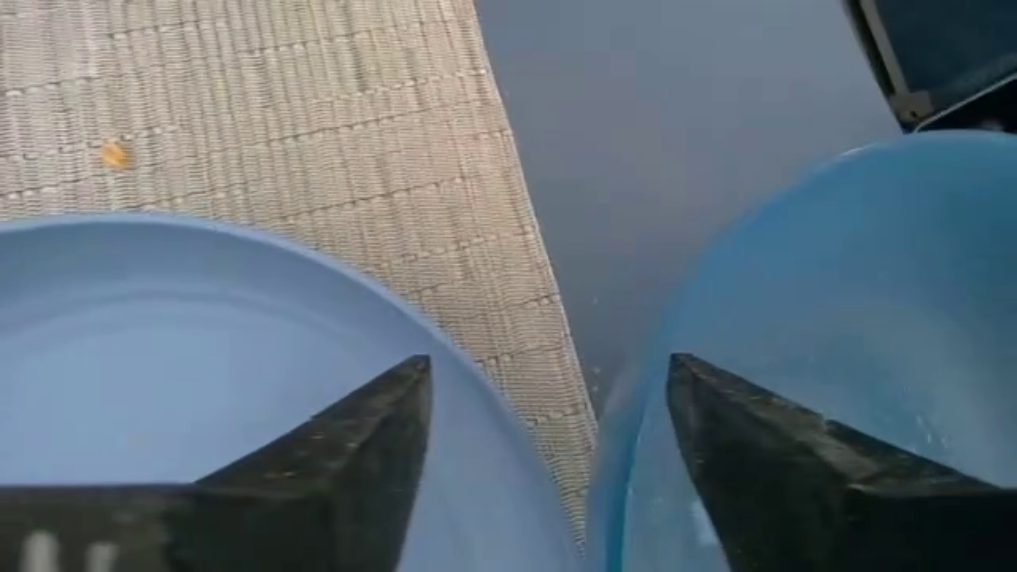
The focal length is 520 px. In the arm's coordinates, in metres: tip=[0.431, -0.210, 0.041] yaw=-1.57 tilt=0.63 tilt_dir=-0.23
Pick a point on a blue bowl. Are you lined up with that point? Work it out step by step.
Blue bowl: pixel (846, 301)
Spot straight below the gripper: (525, 393)
Gap right in the image: about 0.081 m
Gap up in the image: about 0.022 m
Image right, in the arm's axes = (cos(yaw), sin(yaw)) = (cos(-1.57), sin(-1.57)) = (0.001, -1.000)
Image up, in the arm's axes = (-sin(yaw), cos(yaw)) = (1.000, 0.001)
Move = gap right * image right + gap up * image up = 0.081 * (0.001, -1.000) + 0.022 * (1.000, 0.001) = (0.022, -0.081) m
New position = tip + move = (0.431, -0.210) + (0.022, -0.081) = (0.453, -0.291) m
Distance to move = sqrt(0.022^2 + (-0.081)^2) = 0.084 m
Lined up (within 0.02 m)? 0.084 >= 0.02, so no
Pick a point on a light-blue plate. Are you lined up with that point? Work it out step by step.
Light-blue plate: pixel (193, 331)
Spot straight below the gripper: (525, 393)
Gap right in the image: about -0.090 m
Gap up in the image: about 0.015 m
Image right, in the arm's axes = (cos(yaw), sin(yaw)) = (cos(-1.57), sin(-1.57)) = (0.001, -1.000)
Image up, in the arm's axes = (-sin(yaw), cos(yaw)) = (1.000, 0.001)
Move = gap right * image right + gap up * image up = -0.090 * (0.001, -1.000) + 0.015 * (1.000, 0.001) = (0.015, 0.090) m
New position = tip + move = (0.431, -0.210) + (0.015, 0.090) = (0.446, -0.120) m
Distance to move = sqrt(0.015^2 + 0.090^2) = 0.091 m
Lined up (within 0.02 m)? 0.091 >= 0.02, so no
